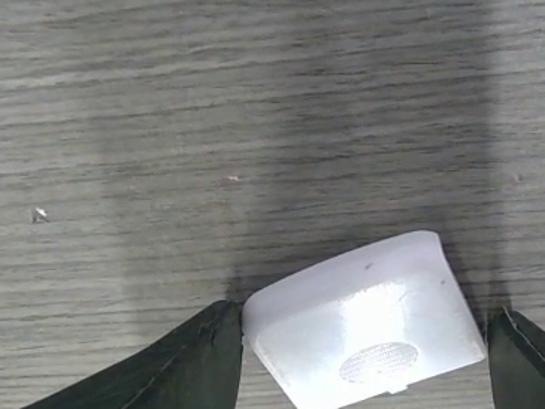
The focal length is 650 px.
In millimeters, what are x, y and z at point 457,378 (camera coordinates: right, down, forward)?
(45, 43, 151)

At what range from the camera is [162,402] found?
99 mm

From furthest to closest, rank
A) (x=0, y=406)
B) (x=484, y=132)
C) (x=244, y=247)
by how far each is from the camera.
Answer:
(x=0, y=406) > (x=244, y=247) > (x=484, y=132)

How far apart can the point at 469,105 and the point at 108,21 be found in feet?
0.236

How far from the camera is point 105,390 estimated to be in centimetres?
9.9

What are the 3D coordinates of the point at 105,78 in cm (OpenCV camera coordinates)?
(-3.2, -2.5, 13.8)

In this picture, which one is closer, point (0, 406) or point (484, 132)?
point (484, 132)

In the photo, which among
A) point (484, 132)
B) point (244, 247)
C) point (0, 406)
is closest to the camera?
point (484, 132)

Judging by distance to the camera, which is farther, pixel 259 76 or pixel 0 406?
pixel 0 406

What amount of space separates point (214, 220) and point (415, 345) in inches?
2.11

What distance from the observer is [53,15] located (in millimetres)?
135

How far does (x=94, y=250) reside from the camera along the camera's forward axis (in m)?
0.154

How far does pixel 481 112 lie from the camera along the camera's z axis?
0.126 m

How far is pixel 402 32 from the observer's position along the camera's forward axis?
0.404 ft

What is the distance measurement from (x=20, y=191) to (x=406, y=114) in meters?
0.086

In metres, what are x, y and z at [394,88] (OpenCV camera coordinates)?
(0.025, -0.023, 0.127)

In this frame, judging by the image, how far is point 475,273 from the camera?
0.139 m

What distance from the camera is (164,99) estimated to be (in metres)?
0.137

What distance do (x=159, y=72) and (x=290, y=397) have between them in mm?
80

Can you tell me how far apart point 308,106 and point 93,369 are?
3.46 inches

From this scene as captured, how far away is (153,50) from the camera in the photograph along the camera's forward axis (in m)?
0.134

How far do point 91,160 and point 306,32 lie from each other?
5.4cm

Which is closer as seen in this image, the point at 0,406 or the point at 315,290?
the point at 315,290
